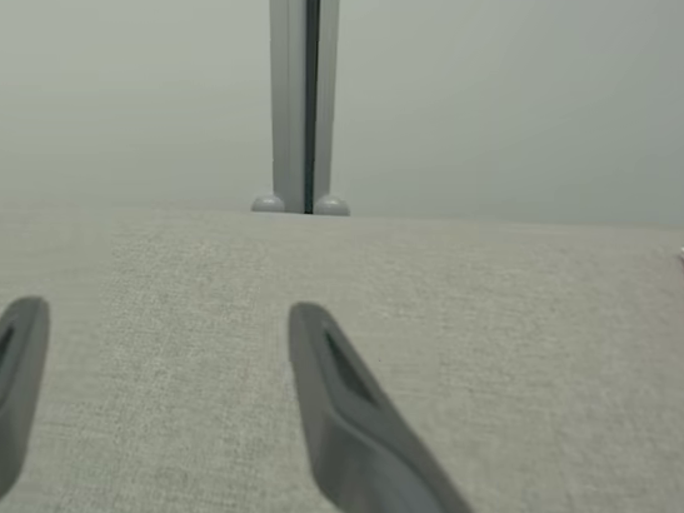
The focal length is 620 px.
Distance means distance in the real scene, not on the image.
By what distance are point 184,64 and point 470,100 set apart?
28.5cm

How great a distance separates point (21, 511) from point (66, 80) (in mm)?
572

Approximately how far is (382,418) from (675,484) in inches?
7.20

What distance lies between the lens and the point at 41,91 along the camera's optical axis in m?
0.646

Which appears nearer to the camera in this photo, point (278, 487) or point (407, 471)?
point (407, 471)

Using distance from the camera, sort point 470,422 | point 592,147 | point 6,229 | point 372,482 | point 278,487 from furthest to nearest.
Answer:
point 592,147
point 6,229
point 470,422
point 278,487
point 372,482

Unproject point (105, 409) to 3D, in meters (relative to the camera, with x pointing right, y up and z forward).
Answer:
(-0.092, -0.061, 0.227)

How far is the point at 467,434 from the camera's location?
236mm

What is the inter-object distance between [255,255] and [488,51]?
0.374 m

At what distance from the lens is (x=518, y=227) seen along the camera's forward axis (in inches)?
15.86

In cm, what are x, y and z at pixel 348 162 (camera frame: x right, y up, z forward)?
(0.4, 10.1, 68.1)

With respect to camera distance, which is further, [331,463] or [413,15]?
[413,15]

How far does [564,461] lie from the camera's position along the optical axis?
0.230m

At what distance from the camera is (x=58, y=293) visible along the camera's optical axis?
29.8cm

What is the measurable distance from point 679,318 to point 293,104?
0.434 meters

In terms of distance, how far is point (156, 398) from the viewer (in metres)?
0.234

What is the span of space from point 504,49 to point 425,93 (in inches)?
2.95

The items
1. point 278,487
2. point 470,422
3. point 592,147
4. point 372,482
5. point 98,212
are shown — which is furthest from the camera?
point 592,147

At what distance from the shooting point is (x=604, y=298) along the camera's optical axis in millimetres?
326

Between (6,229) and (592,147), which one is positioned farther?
(592,147)

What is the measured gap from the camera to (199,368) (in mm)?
253

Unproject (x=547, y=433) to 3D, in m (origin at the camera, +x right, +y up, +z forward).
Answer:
(0.071, -0.064, 0.241)

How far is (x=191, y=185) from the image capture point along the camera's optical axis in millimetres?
694
